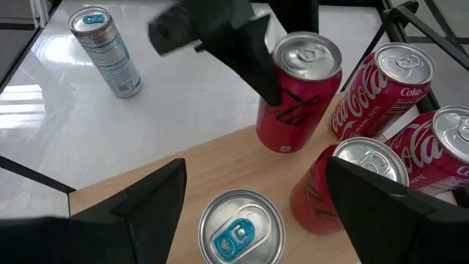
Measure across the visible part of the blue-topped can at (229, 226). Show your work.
Actual size ≈ 5.0 cm
Edge pixels: (199, 226), (283, 226)
Size in the image = 283 - 199 = 84 px
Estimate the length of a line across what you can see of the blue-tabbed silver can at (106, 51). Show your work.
Actual size ≈ 5.1 cm
Edge pixels: (93, 61), (122, 41)
Size in the image = sqrt((122 - 93)^2 + (61 - 41)^2) = 35 px
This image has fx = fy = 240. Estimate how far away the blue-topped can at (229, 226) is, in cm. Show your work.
Distance = focal length * actual size / size in the image = 240 * 5.0 / 84 = 14.3 cm
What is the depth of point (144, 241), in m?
0.066
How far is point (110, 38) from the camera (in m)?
0.315
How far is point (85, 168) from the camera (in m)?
0.346
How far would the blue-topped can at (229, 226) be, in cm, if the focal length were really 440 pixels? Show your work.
Distance = focal length * actual size / size in the image = 440 * 5.0 / 84 = 26.2 cm
